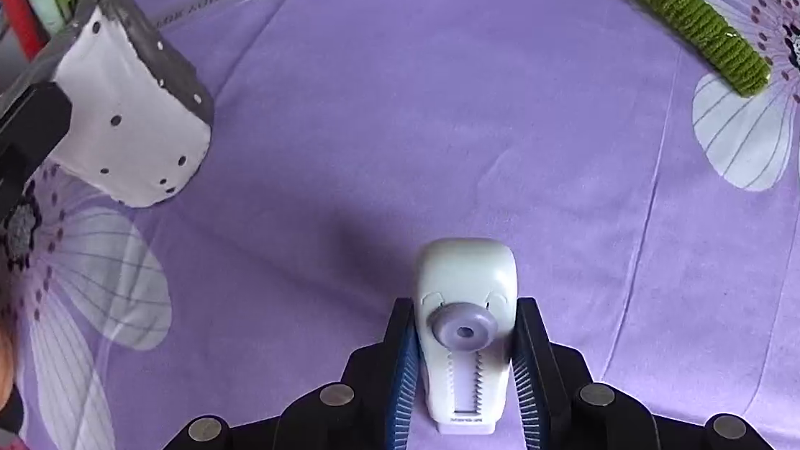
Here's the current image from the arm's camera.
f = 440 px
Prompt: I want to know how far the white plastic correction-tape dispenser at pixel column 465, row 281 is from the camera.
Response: 10.9 cm.

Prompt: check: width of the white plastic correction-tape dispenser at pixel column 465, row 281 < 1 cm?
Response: No.

